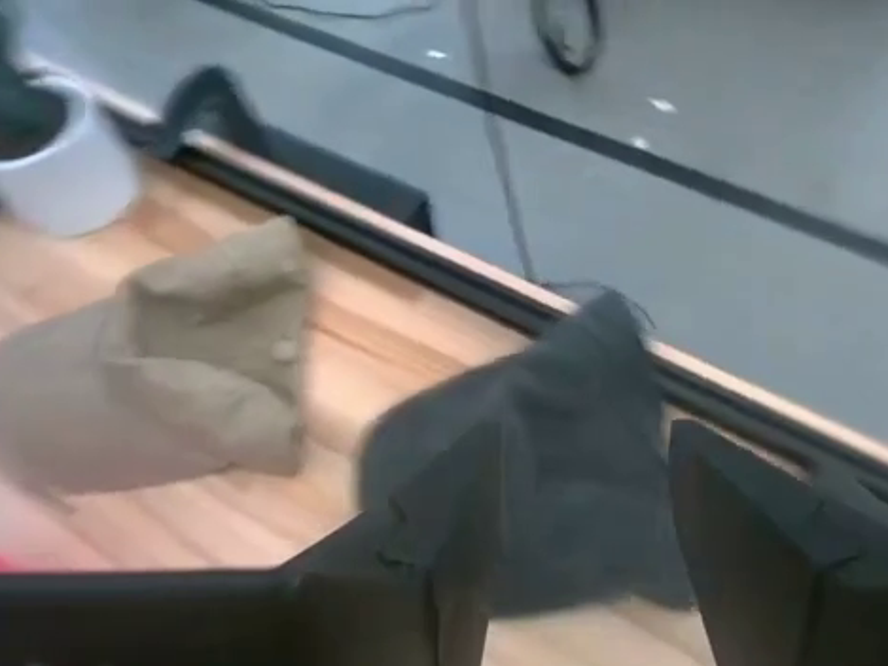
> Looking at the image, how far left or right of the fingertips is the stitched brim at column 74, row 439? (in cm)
To line the gripper up with the stitched brim at column 74, row 439, it needs to move 29 centimeters left.
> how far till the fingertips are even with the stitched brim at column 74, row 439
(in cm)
Ignoring sideways offset, the stitched brim at column 74, row 439 is ahead of the fingertips along the gripper's pointing direction by 23 centimeters.
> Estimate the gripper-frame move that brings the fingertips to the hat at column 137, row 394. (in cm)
The fingertips will meet the hat at column 137, row 394 after a gripper-frame move of 24 centimeters left, 10 centimeters down and 23 centimeters forward.
